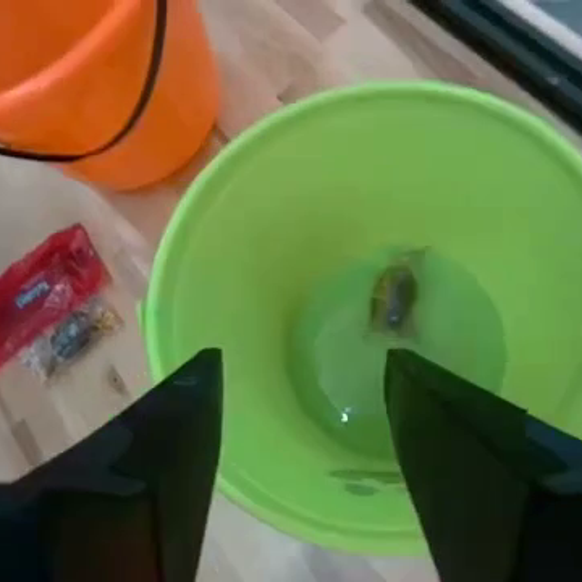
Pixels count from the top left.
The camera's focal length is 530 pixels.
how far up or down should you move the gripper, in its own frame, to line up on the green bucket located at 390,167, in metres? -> Shift 0.028 metres up.
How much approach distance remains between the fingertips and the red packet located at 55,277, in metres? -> Approx. 0.217 metres.
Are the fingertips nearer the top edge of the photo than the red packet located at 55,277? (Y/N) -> N.
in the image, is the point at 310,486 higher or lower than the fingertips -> The point at 310,486 is lower in the image.
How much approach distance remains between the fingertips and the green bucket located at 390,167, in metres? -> Approx. 0.115 metres.
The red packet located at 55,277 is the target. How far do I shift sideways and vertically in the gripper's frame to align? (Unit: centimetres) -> Go 14.4 centimetres to the left and 5.3 centimetres down.
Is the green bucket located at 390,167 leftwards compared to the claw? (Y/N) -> N
